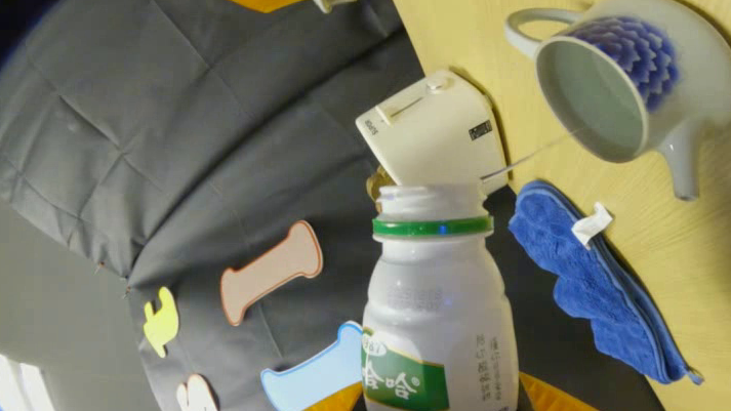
Comparing pixel (659, 373) with pixel (543, 315), the object at greater depth is pixel (543, 315).
In the real scene, pixel (493, 280) and pixel (480, 66) are separated by 0.371 metres, point to point.
Comparing pixel (480, 66) and pixel (269, 247), the smaller distance from the camera belongs to pixel (480, 66).
The estimated depth of pixel (546, 177) from the camera is 0.382 metres.
From the viewpoint of this photo, pixel (615, 217) is 0.265 metres away.
The camera is separated from pixel (493, 280) by 0.096 metres.
